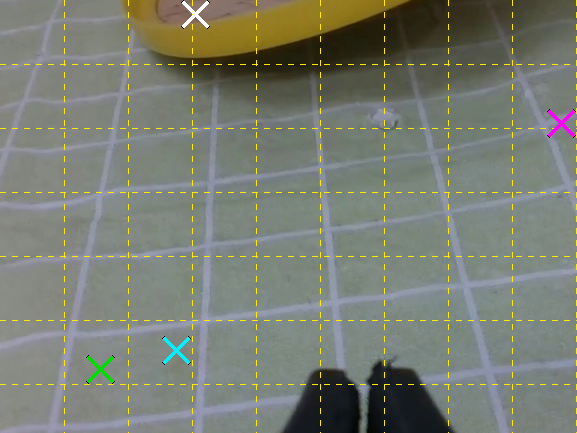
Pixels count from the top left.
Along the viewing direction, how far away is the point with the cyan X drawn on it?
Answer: Maybe 31.2 centimeters.
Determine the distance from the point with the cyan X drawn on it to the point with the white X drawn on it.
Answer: roughly 21.6 centimeters
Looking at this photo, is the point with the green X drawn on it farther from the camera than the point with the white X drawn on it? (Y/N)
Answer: N
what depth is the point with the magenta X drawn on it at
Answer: Depth: 36.9 centimeters.
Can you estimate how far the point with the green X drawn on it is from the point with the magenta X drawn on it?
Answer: Looks like 21.2 centimeters.
